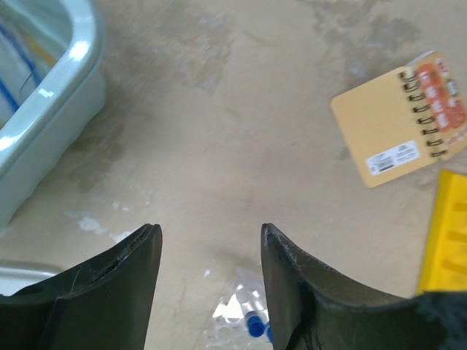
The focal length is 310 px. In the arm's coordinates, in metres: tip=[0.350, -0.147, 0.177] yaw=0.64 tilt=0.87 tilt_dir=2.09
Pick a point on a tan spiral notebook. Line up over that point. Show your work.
Tan spiral notebook: pixel (405, 123)
Where the gripper would land: (194, 209)
Offset right in the picture ~ 0.212 m
Offset up in the picture ~ 0.086 m
Picture right, in the arm's axes = (cos(yaw), sin(yaw)) = (cos(0.64), sin(0.64)) = (0.802, 0.597)
Picture up, in the arm's axes = (-sin(yaw), cos(yaw)) = (-0.597, 0.802)
Move = offset right * picture right + offset up * picture up = 0.212 * (0.802, 0.597) + 0.086 * (-0.597, 0.802) = (0.119, 0.196) m
Goal = tip + move = (0.350, -0.147) + (0.119, 0.196) = (0.469, 0.049) m
Length of the move = sqrt(0.119**2 + 0.196**2) = 0.229 m
Lined up already (within 0.02 m)? 0.229 >= 0.02, so no
